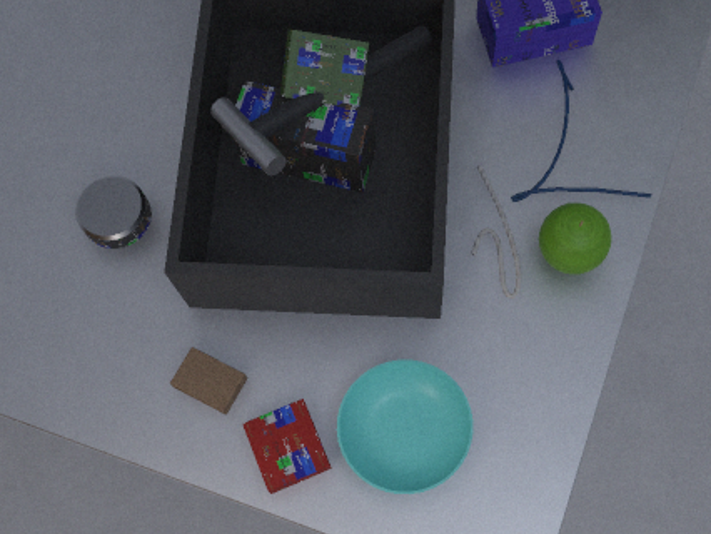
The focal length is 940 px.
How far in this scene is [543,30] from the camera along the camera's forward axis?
1.18 m

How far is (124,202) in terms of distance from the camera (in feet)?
3.78

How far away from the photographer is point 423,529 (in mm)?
1028

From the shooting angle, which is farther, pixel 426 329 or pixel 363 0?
pixel 363 0

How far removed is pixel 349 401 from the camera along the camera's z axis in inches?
41.67

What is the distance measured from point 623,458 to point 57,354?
1219 millimetres

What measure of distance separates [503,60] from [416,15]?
4.90 inches

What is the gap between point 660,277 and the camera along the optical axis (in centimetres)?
202.9

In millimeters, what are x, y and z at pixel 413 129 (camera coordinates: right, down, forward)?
(73, -174, 1201)

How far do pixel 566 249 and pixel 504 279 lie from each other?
9.1 cm

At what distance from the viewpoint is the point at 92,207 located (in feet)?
3.78

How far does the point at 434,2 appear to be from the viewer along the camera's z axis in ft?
3.88

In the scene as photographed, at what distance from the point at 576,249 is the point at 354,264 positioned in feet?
0.87

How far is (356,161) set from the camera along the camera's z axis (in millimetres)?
1096

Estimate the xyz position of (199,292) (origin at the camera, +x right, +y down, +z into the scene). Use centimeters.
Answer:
(-17.7, 3.0, 108.1)
